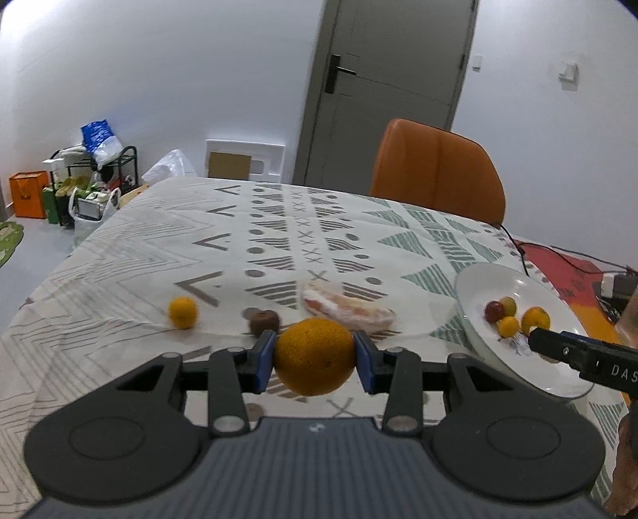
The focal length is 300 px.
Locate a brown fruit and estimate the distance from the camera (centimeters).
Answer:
[263,321], 22.3 centimeters

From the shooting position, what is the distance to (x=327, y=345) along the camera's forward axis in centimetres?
12.6

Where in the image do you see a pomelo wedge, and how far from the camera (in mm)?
(346, 307), 252 mm

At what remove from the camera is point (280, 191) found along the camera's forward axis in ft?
1.591

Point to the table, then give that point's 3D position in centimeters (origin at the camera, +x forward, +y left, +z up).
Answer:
(140,255), at (28.0, 19.0, 1.2)

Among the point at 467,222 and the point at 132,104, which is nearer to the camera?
the point at 467,222

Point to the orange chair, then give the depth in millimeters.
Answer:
(435,172), 787 millimeters

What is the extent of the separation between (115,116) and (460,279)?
1.971m

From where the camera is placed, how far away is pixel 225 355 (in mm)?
96

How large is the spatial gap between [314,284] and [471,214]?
747 millimetres

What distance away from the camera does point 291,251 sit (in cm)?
33.6

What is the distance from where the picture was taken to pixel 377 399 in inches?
7.87

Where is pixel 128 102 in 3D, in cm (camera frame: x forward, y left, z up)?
(130.7, 111.8, 97.8)

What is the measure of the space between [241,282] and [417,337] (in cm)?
17.0

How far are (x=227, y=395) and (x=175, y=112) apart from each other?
1794mm

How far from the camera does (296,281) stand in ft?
0.944

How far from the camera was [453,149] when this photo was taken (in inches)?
30.64

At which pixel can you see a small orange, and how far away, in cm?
(182,311), 21.4 cm

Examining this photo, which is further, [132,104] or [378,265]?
[132,104]

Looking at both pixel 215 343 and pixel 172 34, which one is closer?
pixel 215 343

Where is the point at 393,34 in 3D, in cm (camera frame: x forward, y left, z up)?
(123.5, -42.9, 128.9)

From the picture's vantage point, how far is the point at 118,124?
53.87 inches
